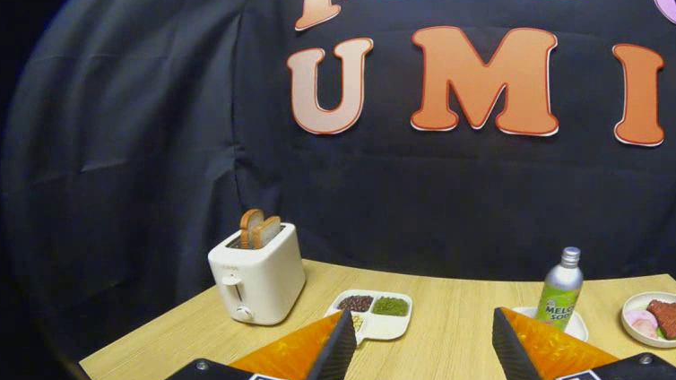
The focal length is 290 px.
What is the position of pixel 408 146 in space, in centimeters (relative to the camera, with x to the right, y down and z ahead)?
(17.2, -12.6, 71.1)

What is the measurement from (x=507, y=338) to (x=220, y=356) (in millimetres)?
492

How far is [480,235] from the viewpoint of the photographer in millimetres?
662

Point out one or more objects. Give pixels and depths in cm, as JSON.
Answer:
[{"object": "wooden worktop", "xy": [453, 326], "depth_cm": 45.5}, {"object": "white saucer", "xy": [577, 326], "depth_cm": 33.9}, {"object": "white toaster", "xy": [258, 277], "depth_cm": 46.9}, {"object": "green soda bottle", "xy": [562, 292], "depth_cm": 30.7}]

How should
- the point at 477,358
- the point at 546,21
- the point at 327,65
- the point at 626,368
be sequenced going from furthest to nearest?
1. the point at 327,65
2. the point at 546,21
3. the point at 477,358
4. the point at 626,368

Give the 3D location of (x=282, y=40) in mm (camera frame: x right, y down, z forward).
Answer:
(-221, -556, 855)

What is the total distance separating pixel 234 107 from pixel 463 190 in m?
0.82

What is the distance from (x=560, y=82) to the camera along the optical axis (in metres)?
0.49

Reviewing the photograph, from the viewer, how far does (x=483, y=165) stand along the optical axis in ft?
2.04

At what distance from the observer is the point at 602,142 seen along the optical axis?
0.46 metres

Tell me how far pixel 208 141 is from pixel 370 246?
25.99 inches

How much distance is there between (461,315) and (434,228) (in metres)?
0.29

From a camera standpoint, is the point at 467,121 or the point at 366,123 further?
the point at 366,123

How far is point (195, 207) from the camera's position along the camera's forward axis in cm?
92.7

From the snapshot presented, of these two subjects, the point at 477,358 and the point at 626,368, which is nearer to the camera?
the point at 626,368

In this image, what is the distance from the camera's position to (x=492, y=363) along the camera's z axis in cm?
33.4

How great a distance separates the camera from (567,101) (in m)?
0.49

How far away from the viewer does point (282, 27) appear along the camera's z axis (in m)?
0.85
